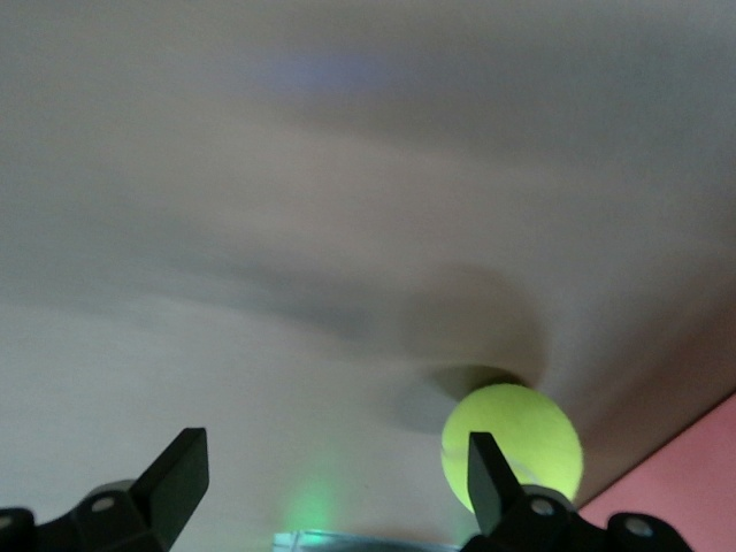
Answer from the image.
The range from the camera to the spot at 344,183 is 0.156 m.
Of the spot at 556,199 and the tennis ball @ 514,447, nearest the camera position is the spot at 556,199.
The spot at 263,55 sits 0.129 m from the camera.
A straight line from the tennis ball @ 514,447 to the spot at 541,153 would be 0.119 m long.
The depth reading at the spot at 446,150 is 0.147 m.
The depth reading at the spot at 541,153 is 0.147 m.
